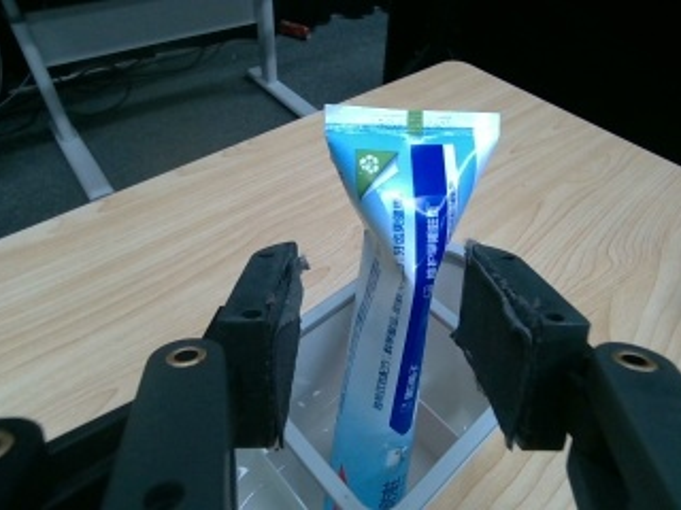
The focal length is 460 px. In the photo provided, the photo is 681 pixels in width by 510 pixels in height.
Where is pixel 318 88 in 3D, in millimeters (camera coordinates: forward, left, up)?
(1812, 88, 656)

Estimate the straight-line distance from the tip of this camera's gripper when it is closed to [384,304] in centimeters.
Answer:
4.7

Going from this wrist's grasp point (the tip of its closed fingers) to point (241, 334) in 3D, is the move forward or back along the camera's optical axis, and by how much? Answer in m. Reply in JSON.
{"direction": "back", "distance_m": 0.039}

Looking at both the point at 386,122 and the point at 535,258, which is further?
the point at 535,258

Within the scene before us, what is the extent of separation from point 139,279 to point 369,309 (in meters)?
0.225

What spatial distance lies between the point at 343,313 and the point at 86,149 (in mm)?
1488

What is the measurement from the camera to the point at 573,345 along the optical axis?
0.073 m

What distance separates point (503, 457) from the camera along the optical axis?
0.852 feet

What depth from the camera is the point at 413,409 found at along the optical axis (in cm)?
17.1

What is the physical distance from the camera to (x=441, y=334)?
201 mm

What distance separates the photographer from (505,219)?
0.393 meters

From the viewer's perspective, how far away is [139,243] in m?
0.354

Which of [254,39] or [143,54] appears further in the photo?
[254,39]

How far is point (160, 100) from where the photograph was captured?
65.97 inches

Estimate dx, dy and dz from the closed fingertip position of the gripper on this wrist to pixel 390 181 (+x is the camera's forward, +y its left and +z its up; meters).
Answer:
(0.032, -0.007, 0.031)

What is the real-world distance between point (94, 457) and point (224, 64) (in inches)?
80.29

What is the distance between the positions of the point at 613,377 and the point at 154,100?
1855mm

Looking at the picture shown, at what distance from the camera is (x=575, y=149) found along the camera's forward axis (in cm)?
46.9

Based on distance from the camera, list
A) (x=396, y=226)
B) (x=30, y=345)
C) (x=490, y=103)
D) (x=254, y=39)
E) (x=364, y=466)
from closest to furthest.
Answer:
1. (x=396, y=226)
2. (x=364, y=466)
3. (x=30, y=345)
4. (x=490, y=103)
5. (x=254, y=39)

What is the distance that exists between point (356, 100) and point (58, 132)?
51.41 inches

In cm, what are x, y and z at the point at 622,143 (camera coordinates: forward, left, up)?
(48.1, -29.4, 11.7)

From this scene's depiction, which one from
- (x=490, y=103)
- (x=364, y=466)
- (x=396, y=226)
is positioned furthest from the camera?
(x=490, y=103)

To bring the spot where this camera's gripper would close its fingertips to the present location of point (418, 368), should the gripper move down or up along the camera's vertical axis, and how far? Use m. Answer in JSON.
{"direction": "down", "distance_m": 0.032}

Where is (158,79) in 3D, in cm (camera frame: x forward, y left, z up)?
(177.5, 70.4, 68.0)

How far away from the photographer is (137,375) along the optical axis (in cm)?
28.2

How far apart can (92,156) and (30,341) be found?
1.332 m

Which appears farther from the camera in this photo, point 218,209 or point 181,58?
point 181,58
